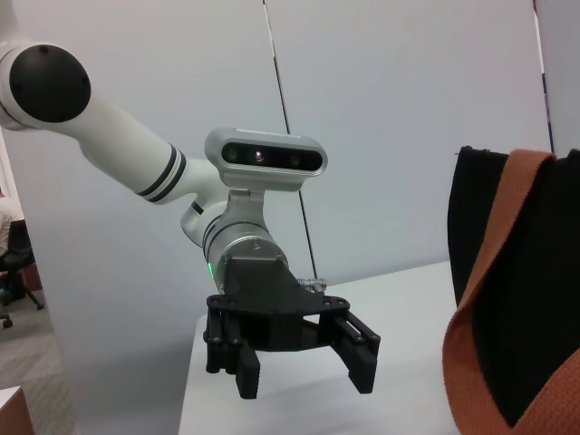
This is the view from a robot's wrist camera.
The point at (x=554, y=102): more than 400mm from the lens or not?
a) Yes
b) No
a

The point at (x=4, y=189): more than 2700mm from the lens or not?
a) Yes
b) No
a

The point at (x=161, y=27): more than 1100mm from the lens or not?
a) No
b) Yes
a

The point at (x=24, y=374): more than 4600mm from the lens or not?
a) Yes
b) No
b

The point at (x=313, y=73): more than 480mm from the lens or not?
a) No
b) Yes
b

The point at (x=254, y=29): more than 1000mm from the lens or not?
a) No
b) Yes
a

